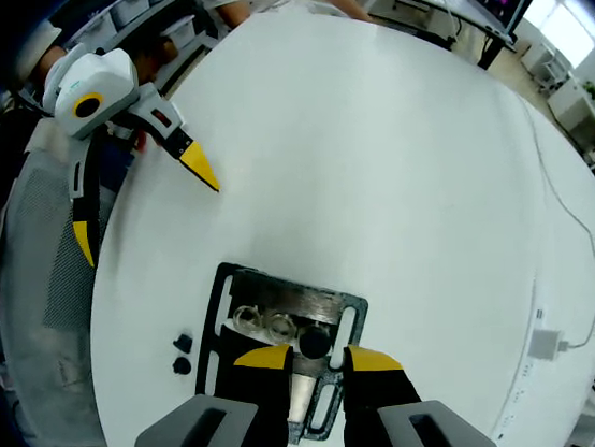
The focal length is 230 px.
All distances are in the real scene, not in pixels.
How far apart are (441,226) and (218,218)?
22.4cm

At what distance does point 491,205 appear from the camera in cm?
20.4

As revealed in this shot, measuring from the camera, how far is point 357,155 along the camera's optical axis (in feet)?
0.73

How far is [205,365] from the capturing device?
17.0 cm

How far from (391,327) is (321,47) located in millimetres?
392

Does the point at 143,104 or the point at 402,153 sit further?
the point at 402,153

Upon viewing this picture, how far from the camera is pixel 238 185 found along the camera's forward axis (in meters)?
0.22

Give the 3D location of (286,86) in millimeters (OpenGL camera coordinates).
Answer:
(-17, 177, -256)

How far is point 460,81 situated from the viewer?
0.874ft

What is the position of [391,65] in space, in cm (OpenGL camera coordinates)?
(13.9, 25.0, -26.9)

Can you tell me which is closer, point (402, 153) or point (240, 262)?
point (240, 262)

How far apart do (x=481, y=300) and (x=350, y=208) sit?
17.9cm

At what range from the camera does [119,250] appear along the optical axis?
0.21m

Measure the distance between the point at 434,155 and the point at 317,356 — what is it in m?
0.24

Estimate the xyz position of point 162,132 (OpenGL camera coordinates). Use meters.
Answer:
(-0.118, 0.080, -0.163)

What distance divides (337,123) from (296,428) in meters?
0.30

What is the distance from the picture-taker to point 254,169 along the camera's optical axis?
223mm

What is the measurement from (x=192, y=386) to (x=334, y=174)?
258mm

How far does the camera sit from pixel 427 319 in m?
0.18

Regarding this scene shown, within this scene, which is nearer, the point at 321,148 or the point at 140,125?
the point at 140,125

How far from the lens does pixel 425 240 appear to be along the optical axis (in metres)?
0.20
